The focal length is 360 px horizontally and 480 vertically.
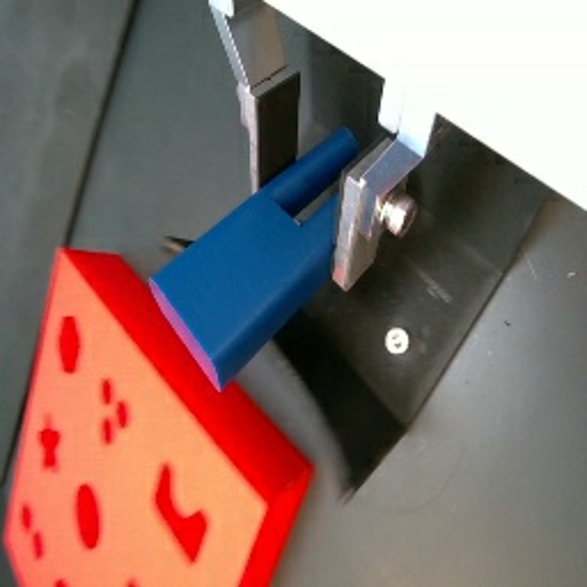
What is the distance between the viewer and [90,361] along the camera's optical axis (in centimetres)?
25.6

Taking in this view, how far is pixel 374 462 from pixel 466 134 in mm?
101

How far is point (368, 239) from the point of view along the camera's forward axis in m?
0.115

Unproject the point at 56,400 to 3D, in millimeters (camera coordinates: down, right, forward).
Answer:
(62, -183, 283)

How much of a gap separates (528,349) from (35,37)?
15.49 inches

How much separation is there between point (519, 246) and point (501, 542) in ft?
0.328

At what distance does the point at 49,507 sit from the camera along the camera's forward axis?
11.37 inches

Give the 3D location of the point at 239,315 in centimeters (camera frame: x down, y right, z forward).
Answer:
(0.5, -1.5, 11.7)

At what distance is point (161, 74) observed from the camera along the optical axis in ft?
0.957

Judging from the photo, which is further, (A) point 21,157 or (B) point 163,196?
(A) point 21,157

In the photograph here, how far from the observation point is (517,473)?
157 millimetres

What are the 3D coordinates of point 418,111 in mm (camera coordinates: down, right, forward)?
(-39, 37, 101)

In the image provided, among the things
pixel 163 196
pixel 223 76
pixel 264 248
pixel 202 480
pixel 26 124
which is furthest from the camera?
pixel 26 124

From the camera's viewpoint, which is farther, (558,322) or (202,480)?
(202,480)

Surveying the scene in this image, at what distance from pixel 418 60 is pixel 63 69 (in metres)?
0.345

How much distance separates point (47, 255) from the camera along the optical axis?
1.197 feet

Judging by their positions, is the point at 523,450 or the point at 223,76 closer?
the point at 523,450

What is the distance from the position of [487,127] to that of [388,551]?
0.571 ft

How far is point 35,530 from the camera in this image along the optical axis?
30.2 centimetres

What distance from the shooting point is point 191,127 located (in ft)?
0.892

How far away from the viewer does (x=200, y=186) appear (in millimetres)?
266

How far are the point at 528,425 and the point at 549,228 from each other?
64 mm

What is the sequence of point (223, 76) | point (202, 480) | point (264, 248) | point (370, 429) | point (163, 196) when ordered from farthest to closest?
point (163, 196) → point (223, 76) → point (202, 480) → point (370, 429) → point (264, 248)
